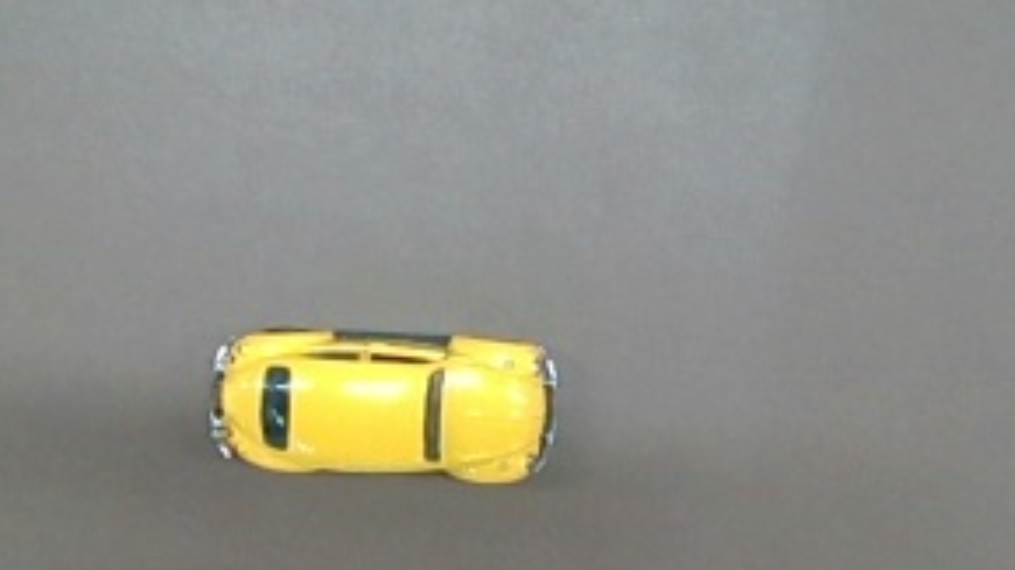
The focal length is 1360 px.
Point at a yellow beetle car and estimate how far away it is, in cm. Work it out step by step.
Location: (302, 396)
Edges: (215, 395), (554, 413)
Span in the image = sqrt((554 - 215)**2 + (413 - 395)**2) = 339 px
Actual span ~ 10.7 cm
Distance = focal length * actual span / span in the image = 1360 * 10.7 / 339 = 42.9 cm
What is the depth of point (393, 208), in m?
0.441
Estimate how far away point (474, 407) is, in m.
0.418
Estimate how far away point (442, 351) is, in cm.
42.9
